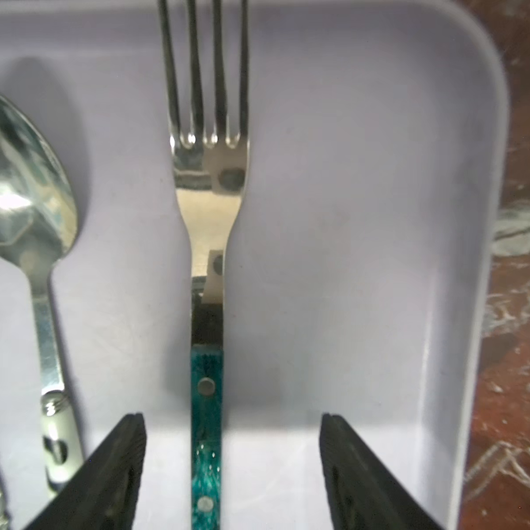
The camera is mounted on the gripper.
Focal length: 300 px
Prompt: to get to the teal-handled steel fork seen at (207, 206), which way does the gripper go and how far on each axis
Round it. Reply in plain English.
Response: 0 inches left, 2 inches up and 1 inch forward in the hand's frame.

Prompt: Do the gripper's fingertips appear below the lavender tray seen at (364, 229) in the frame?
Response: Yes.

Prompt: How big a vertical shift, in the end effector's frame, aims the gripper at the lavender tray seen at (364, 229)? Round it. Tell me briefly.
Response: You need 2 inches up.

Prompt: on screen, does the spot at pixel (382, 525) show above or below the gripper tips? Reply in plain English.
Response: The spot at pixel (382, 525) appears below the gripper tips in the image.

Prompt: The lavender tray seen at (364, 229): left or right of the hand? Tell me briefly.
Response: The lavender tray seen at (364, 229)? right.

